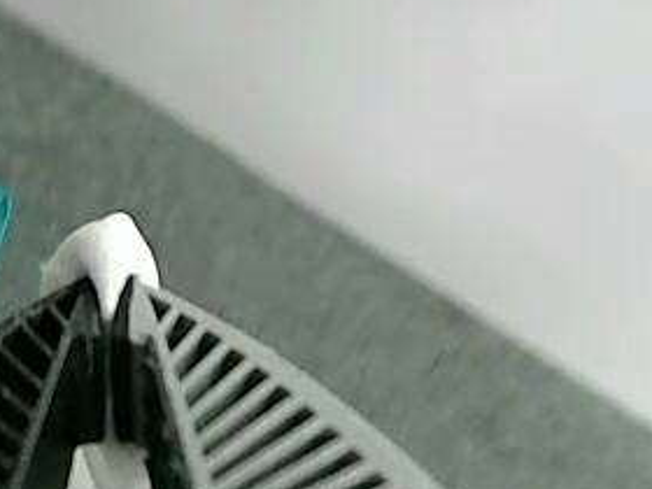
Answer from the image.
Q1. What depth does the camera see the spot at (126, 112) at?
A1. The depth is 55.4 centimeters.

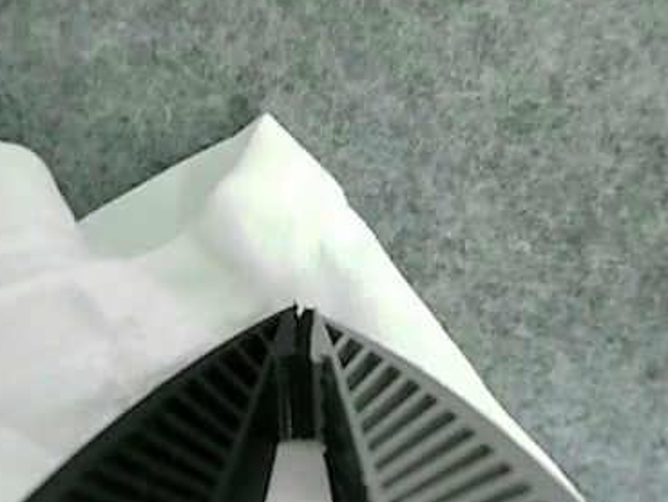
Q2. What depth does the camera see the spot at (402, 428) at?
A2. The depth is 10.2 centimeters.

